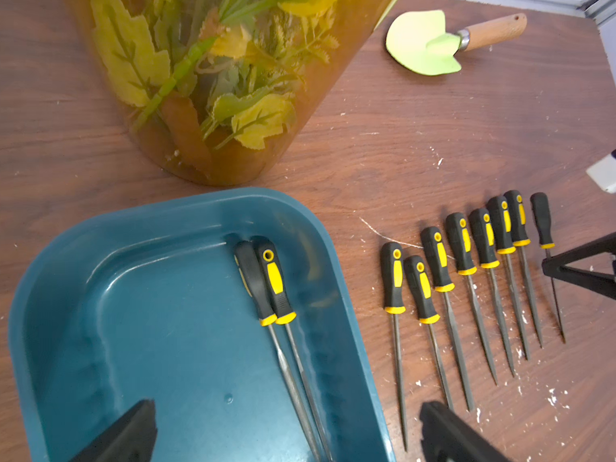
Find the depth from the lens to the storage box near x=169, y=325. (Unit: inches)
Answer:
It's about 7 in away.
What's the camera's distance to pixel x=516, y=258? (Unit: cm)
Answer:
Looks like 35 cm.
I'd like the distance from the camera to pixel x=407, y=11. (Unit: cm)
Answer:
Roughly 36 cm from the viewpoint.
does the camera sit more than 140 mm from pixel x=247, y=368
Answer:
Yep.
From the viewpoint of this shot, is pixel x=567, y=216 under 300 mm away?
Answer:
Nope.
